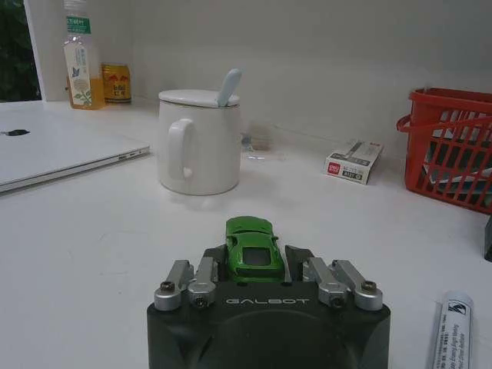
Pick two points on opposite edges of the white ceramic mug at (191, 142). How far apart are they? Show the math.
Real size ≈ 8.2 cm
Endpoints: (158, 142), (240, 142)
Size in the image = 240 - 158 = 82 px
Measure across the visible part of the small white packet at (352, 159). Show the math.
Real size ≈ 5.7 cm
Endpoints: (331, 153), (373, 165)
Size in the image = √((373 - 331)² + (165 - 153)²) = 44 px
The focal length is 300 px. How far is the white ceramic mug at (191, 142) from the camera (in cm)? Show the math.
Distance from the camera = focal length · real size / size in the image = 300 · 8.2 / 82 = 30.0 cm
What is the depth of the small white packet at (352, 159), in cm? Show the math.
Distance from the camera = focal length · real size / size in the image = 300 · 5.7 / 44 = 38.9 cm
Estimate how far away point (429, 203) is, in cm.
33.6
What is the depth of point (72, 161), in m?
0.324
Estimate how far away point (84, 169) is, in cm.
32.9
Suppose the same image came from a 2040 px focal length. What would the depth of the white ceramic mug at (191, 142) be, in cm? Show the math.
Distance from the camera = focal length · real size / size in the image = 2040 · 8.2 / 82 = 204.0 cm
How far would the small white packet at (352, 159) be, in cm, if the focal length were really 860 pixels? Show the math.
Distance from the camera = focal length · real size / size in the image = 860 · 5.7 / 44 = 111.4 cm
